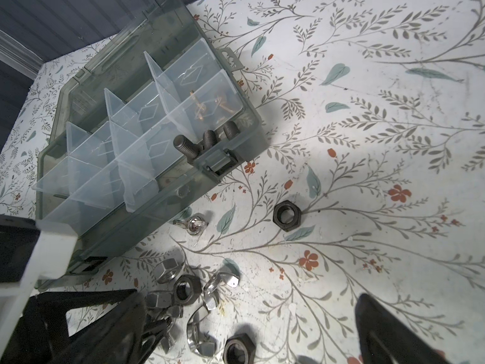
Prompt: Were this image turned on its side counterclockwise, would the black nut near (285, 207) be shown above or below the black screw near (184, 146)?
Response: above

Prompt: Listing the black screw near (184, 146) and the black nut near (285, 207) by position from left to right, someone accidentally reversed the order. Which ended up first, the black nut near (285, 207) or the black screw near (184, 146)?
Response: the black nut

